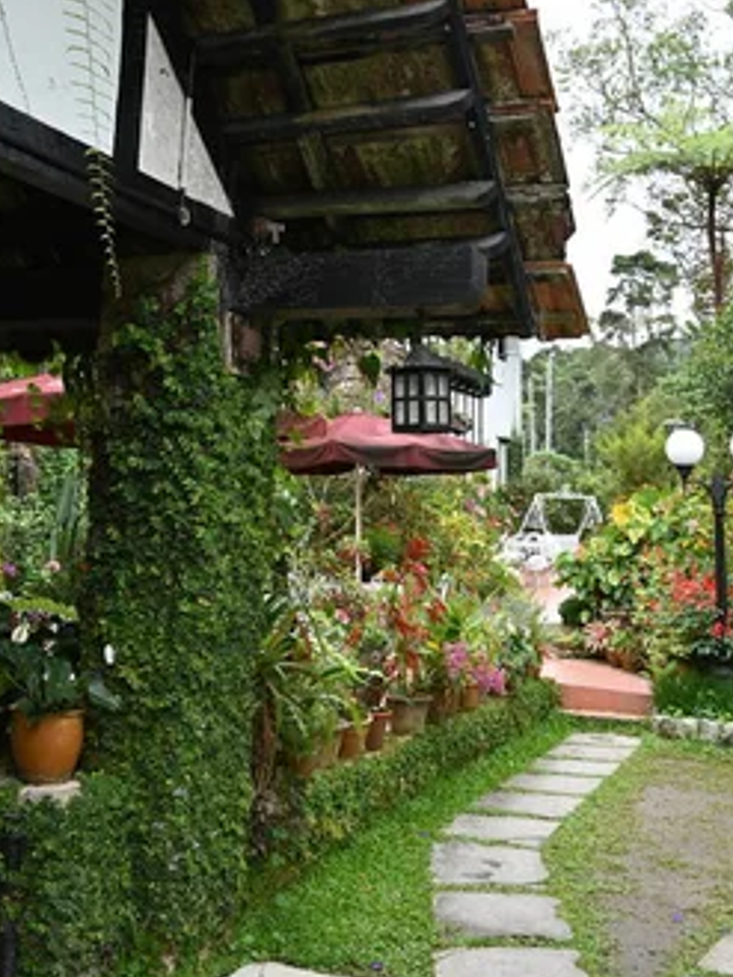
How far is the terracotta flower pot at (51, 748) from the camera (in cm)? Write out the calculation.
Edges: (46, 713), (46, 785)
True size ~ 20.9 cm
Size in the image = 785 - 713 = 72 px
Focal length ~ 1200 px
Depth = focal length * true size / size in the image = 1200 * 20.9 / 72 = 348.3 cm
